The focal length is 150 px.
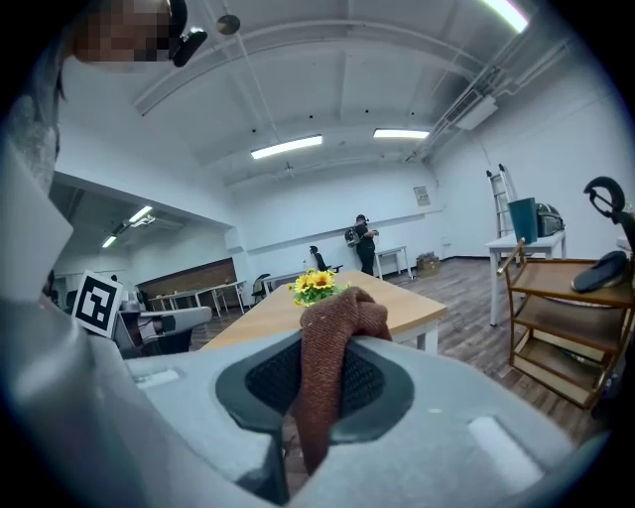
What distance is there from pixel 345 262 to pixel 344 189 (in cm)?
184.7

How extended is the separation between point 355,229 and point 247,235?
8.688 ft

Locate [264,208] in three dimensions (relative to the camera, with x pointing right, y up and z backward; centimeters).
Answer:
(-138.7, 115.6, -355.6)

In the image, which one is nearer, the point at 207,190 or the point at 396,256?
the point at 207,190

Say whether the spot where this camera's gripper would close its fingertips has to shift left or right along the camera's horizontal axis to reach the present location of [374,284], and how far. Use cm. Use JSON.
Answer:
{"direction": "right", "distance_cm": 33.2}

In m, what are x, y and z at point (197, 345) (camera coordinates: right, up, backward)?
(-1.989, -1.492, -1.819)

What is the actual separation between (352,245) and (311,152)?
2.369m

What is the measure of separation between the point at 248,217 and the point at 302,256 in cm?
170.1

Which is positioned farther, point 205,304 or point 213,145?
point 205,304

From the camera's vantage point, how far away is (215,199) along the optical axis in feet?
9.060

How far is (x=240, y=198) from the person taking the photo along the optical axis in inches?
138.75

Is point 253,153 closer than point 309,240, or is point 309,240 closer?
point 253,153

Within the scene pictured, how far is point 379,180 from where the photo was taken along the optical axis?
11.596ft

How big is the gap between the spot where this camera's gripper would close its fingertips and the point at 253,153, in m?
2.816

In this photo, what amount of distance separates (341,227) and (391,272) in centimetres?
172.0

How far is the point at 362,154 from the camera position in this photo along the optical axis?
312.6cm

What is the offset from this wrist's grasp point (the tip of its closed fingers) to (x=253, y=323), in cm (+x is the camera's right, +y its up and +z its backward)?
(-29.1, -26.0, -50.3)

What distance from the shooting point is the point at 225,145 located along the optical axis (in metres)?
2.259

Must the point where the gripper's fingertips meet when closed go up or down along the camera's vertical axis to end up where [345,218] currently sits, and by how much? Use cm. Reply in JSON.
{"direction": "up", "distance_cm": 93.5}

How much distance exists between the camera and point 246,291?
3.545 metres

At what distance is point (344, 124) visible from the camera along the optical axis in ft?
7.354

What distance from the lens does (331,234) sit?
12.030 feet

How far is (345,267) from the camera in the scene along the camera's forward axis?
144.27 inches

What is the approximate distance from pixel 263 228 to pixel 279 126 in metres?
2.290

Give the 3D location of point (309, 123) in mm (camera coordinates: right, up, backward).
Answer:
(-192, 2414, -2230)
